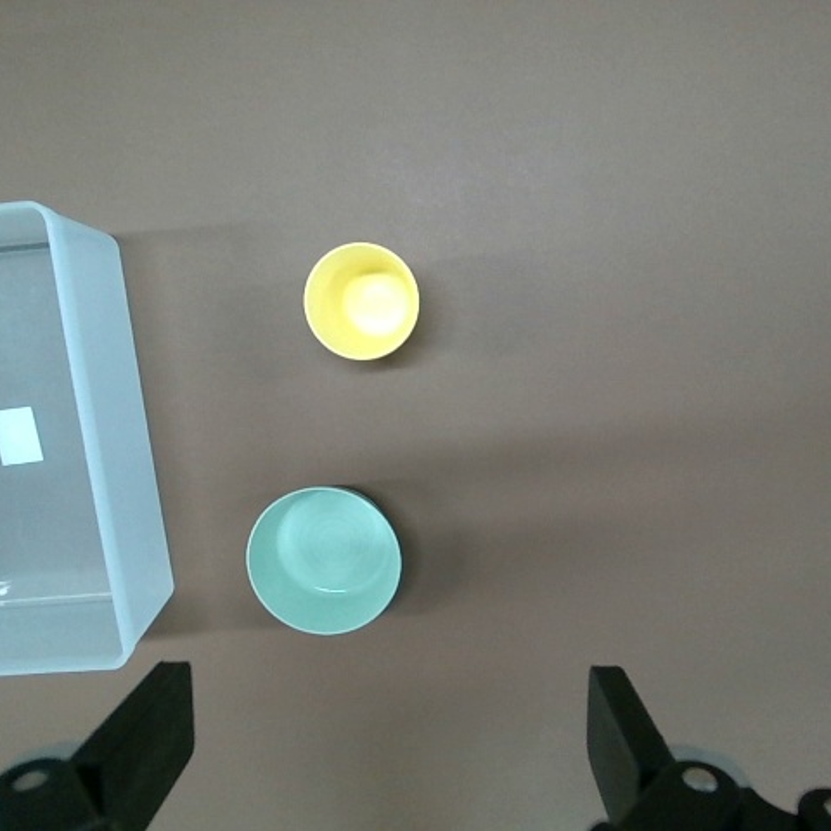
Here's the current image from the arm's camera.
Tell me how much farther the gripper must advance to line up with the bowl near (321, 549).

About 39.4cm along the axis.

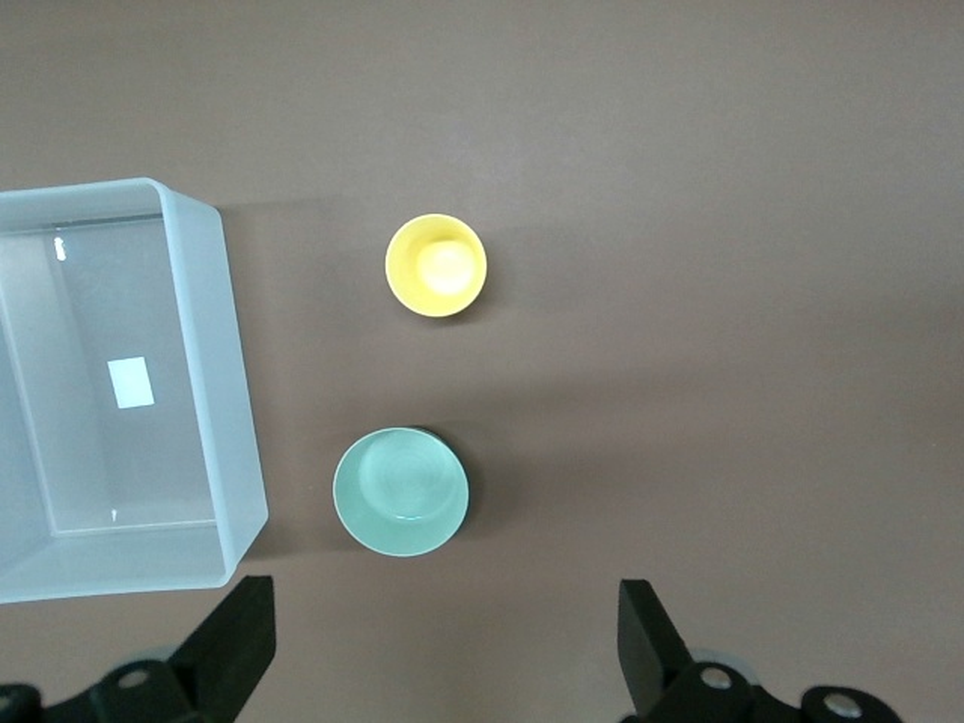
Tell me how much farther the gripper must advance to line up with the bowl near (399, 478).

About 39.1cm along the axis.

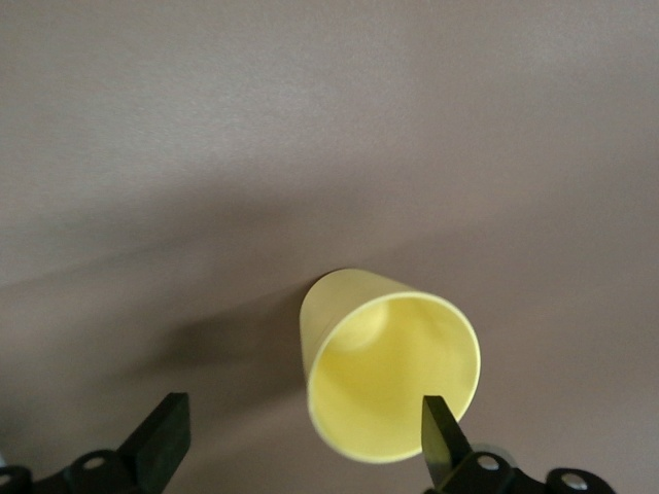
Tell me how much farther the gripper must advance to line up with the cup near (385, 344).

About 7.7cm along the axis.

